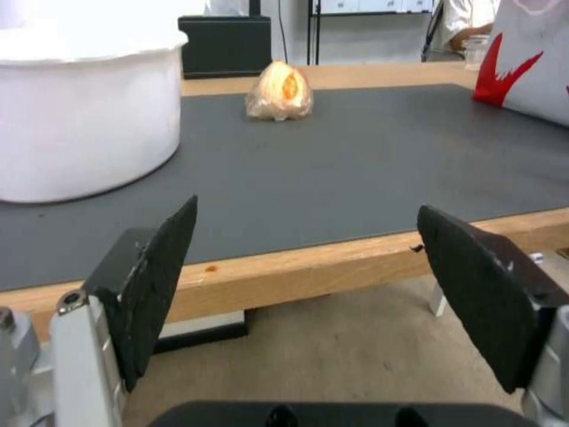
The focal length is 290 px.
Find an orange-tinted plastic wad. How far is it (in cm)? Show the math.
Pixel: (280, 91)
Edges: (252, 87), (312, 94)
Size in pixels = √((312 − 252)² + (94 − 87)²) = 60 px
Physical size ≈ 9.2 cm
Depth = focal length × physical size / size in pixels = 290 × 9.2 / 60 = 44.5 cm
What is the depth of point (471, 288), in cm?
9.5
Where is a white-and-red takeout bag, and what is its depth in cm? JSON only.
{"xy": [527, 64], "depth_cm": 42.5}
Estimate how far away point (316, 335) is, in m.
1.164
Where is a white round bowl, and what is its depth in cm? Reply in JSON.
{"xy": [82, 112], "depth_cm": 23.8}
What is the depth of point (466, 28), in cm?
184.6
